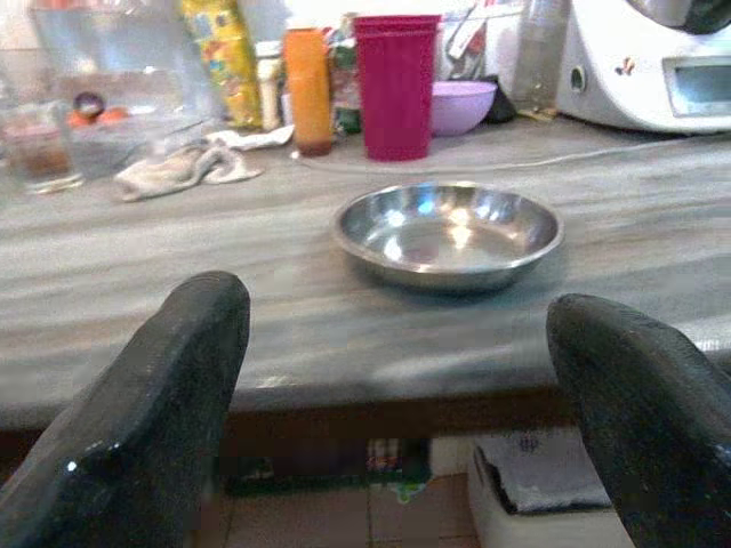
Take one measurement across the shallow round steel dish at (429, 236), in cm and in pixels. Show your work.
Physical size ~ 14.5 cm
Edges: (334, 236), (563, 236)
Size in pixels = 563 - 334 = 229 px
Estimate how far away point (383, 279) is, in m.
0.293
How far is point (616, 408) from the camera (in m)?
0.075
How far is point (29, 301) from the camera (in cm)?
31.1
